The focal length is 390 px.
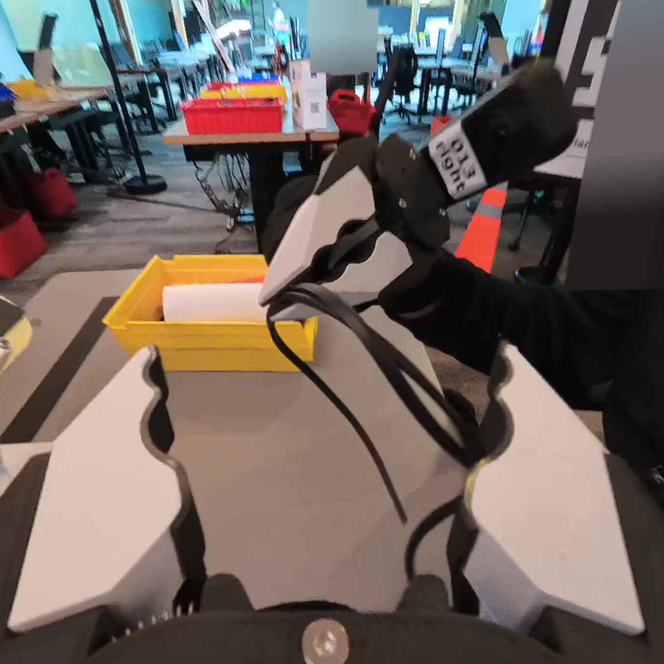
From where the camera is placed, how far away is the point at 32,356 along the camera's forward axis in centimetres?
64.4

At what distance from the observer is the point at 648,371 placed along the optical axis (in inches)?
13.97

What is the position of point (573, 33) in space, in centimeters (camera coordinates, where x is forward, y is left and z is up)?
(61.0, -34.2, 41.4)

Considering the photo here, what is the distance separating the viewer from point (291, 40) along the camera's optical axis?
3.625 m

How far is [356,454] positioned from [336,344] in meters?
0.231

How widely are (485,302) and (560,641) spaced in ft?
1.255

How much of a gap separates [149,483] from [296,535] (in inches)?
14.63

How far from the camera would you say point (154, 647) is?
0.044m

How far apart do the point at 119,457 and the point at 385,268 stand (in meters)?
0.174

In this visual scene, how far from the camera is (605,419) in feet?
1.301

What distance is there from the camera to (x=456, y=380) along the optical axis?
5.120 feet

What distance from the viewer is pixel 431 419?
0.156 m

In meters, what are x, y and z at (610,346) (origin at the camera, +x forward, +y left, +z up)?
(0.407, -0.291, -0.020)

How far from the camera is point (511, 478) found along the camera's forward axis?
7.4 cm

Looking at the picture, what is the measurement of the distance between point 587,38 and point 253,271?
0.596 metres

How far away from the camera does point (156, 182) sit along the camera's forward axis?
3692 millimetres

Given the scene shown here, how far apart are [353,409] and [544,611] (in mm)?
495

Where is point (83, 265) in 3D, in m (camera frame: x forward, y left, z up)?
(2.499, 1.575, 0.396)
